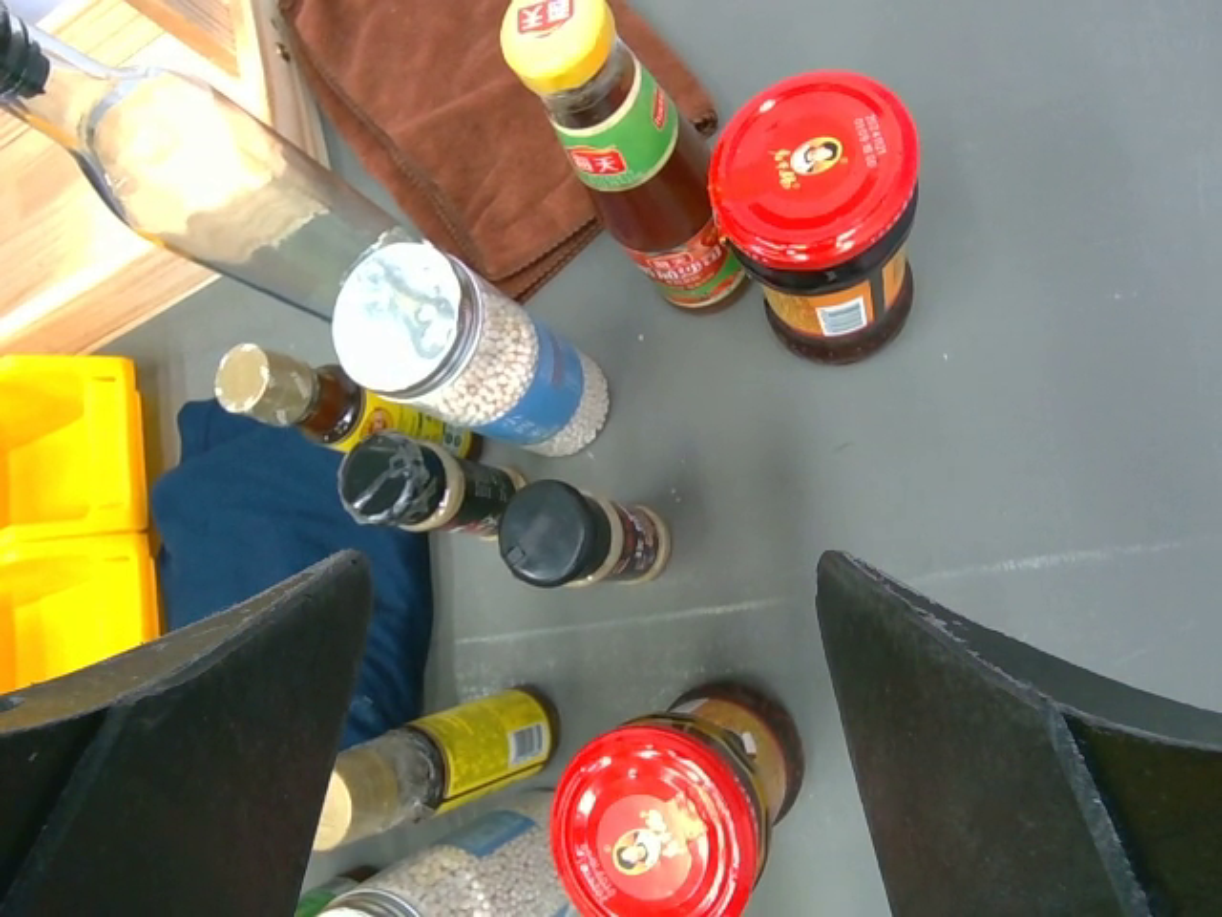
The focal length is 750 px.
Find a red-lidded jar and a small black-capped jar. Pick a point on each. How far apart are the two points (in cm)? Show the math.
Red-lidded jar: at (816, 163), depth ≈ 23.7 cm
Small black-capped jar: at (401, 482), depth ≈ 31.0 cm
Difference in the image plane ≈ 18.4 cm
Depth difference = 31.0 - 23.7 = 7.3 cm
Total distance = √(difference in the image plane² + depth difference²) = √(18.4² + 7.3²) = 19.8 cm
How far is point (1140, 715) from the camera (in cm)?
7.2
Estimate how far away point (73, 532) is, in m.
0.449
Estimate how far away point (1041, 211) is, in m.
0.336
